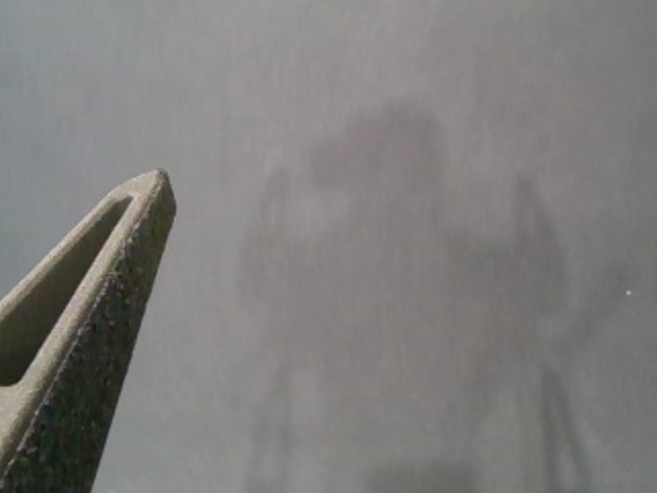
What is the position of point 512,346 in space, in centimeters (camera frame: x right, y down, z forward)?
(7.3, 3.9, 25.9)

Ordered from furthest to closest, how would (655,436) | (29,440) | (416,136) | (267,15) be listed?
(267,15) > (416,136) > (655,436) > (29,440)

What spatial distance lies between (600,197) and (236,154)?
0.517 feet

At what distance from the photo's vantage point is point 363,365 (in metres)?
0.26

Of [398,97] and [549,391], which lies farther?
[398,97]

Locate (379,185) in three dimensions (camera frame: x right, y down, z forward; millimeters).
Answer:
(22, -27, 284)

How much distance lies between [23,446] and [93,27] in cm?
28.7

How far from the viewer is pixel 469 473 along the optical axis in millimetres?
248

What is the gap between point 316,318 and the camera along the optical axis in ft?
0.89

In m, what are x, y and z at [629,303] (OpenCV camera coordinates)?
(0.120, 0.023, 0.258)

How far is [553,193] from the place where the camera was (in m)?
0.27

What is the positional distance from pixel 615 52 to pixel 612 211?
78 millimetres

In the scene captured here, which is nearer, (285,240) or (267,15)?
(285,240)

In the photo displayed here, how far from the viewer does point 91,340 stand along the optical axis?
90 millimetres

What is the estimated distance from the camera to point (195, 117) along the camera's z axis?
301 millimetres

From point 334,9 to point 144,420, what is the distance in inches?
7.86

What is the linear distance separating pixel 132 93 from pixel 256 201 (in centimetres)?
8.1

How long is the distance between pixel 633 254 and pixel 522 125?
0.07 m

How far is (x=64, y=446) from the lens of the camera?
8.3 cm

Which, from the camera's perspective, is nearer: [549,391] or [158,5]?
[549,391]

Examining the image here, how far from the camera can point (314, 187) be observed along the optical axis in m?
0.29

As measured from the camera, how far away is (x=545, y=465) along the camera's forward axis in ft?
0.81

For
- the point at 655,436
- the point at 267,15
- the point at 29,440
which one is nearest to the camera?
the point at 29,440
